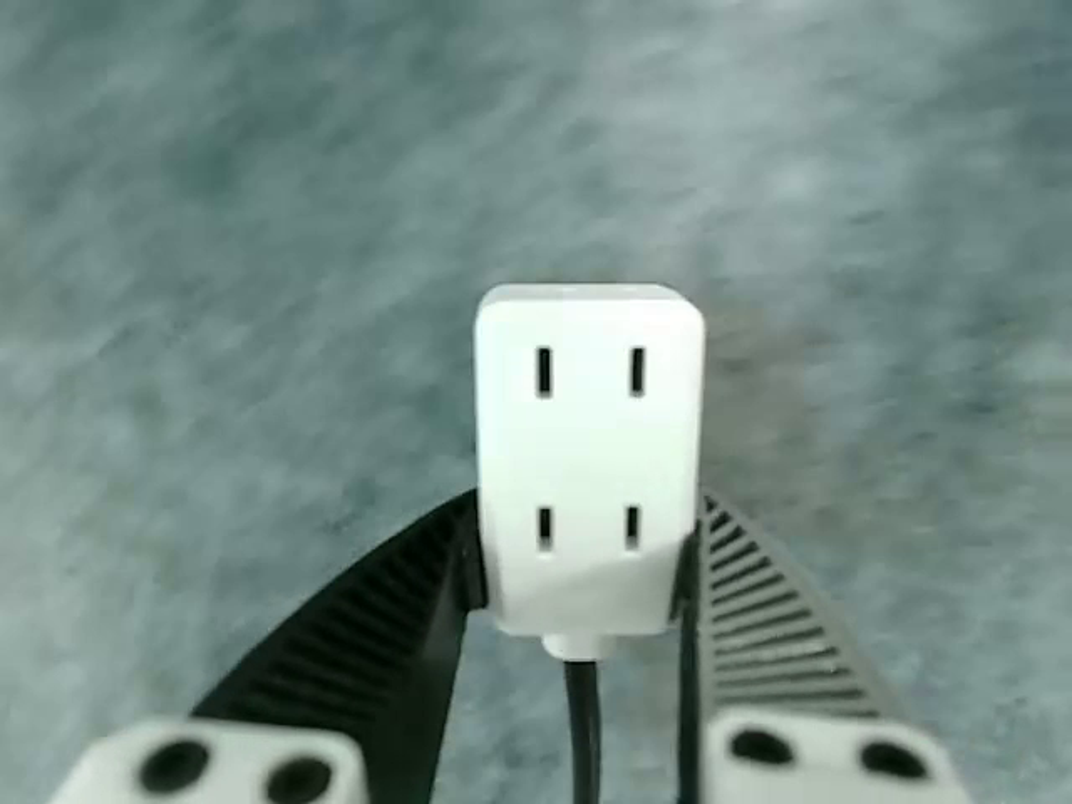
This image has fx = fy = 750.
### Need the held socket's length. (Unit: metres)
close to 0.058 metres

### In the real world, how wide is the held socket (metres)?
About 0.031 metres, judging by the image.

